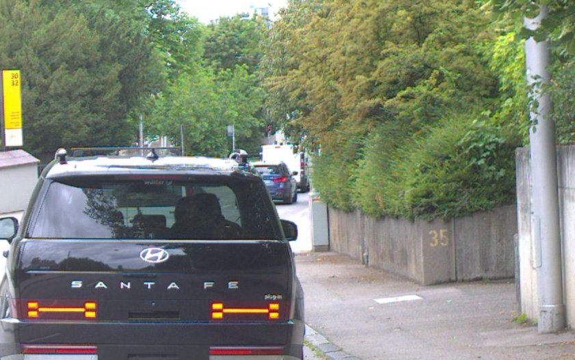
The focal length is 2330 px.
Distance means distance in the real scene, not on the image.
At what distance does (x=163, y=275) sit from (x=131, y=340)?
0.41m

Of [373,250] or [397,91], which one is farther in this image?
[373,250]

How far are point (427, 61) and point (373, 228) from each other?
23.9 ft

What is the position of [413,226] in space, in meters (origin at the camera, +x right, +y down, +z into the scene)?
(1.69, 0.62, 31.43)

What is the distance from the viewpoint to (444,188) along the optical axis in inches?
1146

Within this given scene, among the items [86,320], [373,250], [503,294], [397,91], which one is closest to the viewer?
[86,320]

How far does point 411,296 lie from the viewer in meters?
30.4

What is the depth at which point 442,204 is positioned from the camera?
29008 mm

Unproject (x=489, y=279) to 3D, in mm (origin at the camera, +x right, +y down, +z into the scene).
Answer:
(2481, 1220, 28810)

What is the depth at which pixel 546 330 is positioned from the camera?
2178 cm

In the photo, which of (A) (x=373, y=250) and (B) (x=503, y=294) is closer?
(B) (x=503, y=294)

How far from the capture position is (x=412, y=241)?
106ft

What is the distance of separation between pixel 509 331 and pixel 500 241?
5.57 meters

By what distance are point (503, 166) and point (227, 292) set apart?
16.1m

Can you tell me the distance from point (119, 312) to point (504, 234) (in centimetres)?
1614

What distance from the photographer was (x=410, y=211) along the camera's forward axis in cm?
3061

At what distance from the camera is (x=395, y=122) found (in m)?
32.0

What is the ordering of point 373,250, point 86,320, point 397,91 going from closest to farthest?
point 86,320
point 397,91
point 373,250

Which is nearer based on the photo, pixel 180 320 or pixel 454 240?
pixel 180 320

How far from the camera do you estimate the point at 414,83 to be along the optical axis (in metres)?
31.0

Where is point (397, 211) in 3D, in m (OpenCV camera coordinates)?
(1.50, 0.43, 32.18)

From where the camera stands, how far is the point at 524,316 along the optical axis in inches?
992

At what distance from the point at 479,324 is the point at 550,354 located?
4952mm
